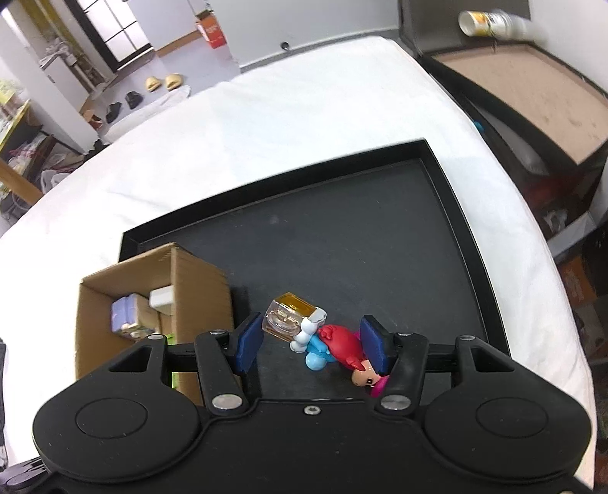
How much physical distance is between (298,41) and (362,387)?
1555 millimetres

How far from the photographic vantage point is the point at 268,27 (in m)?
1.112

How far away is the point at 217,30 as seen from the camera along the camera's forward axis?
152.8cm

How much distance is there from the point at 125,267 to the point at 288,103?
0.341m

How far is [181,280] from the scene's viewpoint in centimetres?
20.5

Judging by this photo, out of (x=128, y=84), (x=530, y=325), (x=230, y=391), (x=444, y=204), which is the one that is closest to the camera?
(x=230, y=391)

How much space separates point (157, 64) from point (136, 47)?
796 mm

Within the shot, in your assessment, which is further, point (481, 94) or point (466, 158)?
point (481, 94)

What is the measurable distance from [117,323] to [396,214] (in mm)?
323

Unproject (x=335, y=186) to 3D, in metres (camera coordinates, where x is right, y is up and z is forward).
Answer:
(0.035, 0.068, 0.317)

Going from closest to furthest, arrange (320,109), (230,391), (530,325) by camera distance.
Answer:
(230,391)
(530,325)
(320,109)

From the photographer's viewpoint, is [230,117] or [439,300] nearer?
[439,300]

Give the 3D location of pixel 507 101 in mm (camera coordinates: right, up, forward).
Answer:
(332, 242, 337)

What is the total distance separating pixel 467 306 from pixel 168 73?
2.283 metres

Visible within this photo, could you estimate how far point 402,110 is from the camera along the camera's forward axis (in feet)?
1.157

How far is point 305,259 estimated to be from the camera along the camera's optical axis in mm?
291

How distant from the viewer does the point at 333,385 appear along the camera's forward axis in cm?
23.6

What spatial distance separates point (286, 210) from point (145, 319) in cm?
20.0

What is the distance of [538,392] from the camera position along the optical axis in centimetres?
4.6

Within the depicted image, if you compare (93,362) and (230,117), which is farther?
(230,117)

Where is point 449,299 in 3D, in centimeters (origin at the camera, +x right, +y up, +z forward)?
(13.5, -4.9, 24.0)

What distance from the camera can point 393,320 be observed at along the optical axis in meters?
0.246

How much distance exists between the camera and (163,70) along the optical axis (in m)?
1.724
